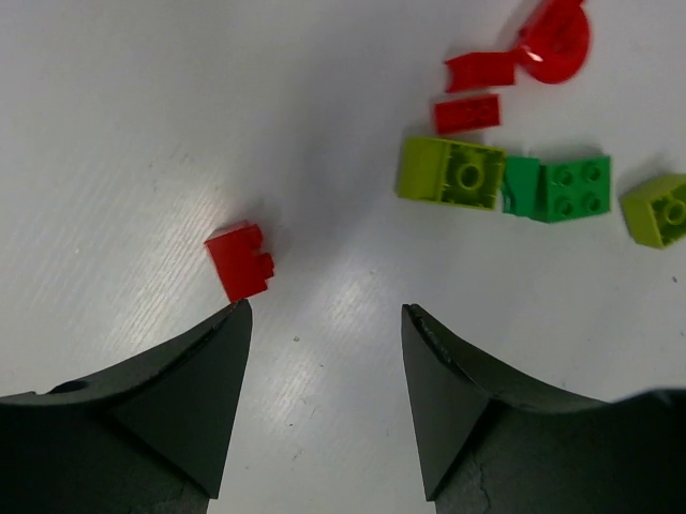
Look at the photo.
Do you know how far the fingertips are from the green brick at (560,189) in millimeters? Use a full sentence.
The straight-line distance between the gripper tips and the green brick at (560,189) is 152 mm.
Approach-axis distance from fingertips to the lime brick at (450,171), please. Measure in millimeters. Use a full sentence.
The along-axis distance from the fingertips to the lime brick at (450,171) works out to 88 mm.
Is the small red lego at (240,260) left or right of the gripper, and by how much in millimeters? Use a full sentence.
Measured left/right from the fingertips, the small red lego at (240,260) sits 41 mm left.
How far in front of the end effector tip, along its axis, is the small red lego at (240,260) in millimeters? Use a full sentence.
The forward offset of the small red lego at (240,260) from the gripper's fingertips along the gripper's pointing direction is 40 mm.
